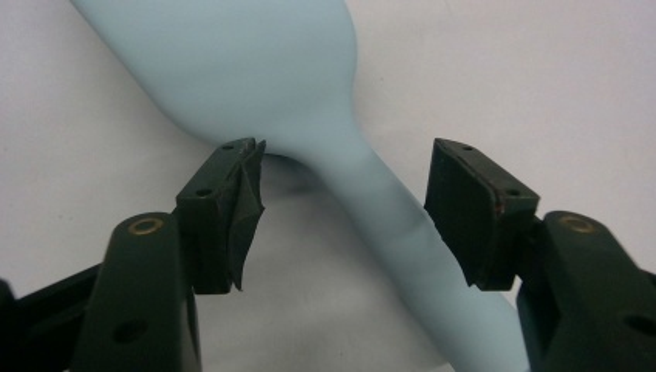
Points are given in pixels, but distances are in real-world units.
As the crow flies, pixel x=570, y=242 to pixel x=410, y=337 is 8 cm.
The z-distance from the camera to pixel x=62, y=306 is 6 cm.
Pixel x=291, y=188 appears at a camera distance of 13 cm.
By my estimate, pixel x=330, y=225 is 13 cm from the camera.
